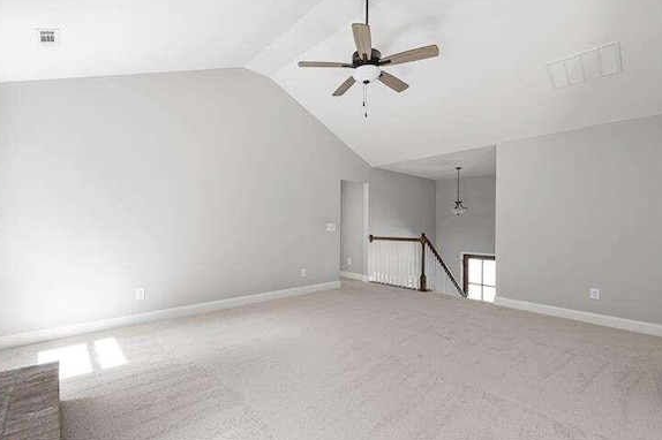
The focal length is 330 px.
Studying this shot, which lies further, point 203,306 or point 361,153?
point 361,153

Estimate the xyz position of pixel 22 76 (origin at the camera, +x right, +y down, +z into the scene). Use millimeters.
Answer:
(-2964, -1377, 3074)

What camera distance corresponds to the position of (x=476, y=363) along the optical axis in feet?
9.80

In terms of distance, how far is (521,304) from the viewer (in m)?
4.93

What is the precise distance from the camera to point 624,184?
416cm

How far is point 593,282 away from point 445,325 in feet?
6.57

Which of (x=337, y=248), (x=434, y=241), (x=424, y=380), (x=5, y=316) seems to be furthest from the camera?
(x=434, y=241)

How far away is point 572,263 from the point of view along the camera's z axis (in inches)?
178

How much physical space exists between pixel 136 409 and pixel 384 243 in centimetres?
544

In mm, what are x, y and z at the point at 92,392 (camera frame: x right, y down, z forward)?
(-1750, 1265, 2357)

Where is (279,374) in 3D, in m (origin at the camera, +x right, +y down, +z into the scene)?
(-0.42, 1.26, 2.68)

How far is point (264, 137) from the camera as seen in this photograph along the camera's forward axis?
5.15 metres

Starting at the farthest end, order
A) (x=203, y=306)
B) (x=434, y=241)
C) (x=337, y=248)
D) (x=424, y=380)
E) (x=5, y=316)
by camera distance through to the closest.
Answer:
(x=434, y=241) > (x=337, y=248) > (x=203, y=306) > (x=5, y=316) > (x=424, y=380)

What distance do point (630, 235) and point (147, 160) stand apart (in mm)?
5848

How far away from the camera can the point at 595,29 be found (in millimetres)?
3170

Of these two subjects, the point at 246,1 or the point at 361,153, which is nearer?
the point at 246,1

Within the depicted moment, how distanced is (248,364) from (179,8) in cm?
304

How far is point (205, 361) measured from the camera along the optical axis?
9.59ft

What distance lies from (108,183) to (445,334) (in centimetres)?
414

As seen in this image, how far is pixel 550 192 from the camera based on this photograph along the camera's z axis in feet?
15.5

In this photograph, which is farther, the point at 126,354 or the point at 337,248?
the point at 337,248

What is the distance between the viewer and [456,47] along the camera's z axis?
3766 mm

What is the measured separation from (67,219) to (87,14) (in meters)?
2.10
